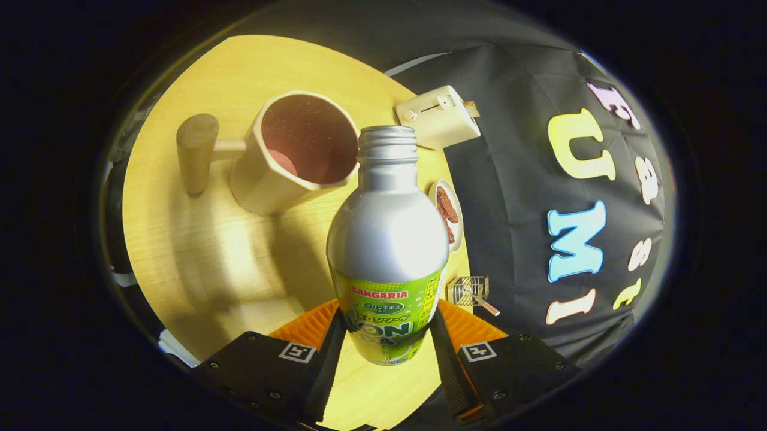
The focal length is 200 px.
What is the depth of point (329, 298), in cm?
21.6
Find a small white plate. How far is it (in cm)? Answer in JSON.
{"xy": [457, 212], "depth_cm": 53.8}
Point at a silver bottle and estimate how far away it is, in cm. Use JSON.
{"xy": [387, 239], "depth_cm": 7.8}
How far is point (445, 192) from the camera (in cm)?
51.1
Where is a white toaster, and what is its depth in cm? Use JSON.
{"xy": [438, 117], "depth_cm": 35.5}
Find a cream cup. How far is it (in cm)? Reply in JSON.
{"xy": [293, 152], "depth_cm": 19.7}
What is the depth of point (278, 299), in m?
0.174
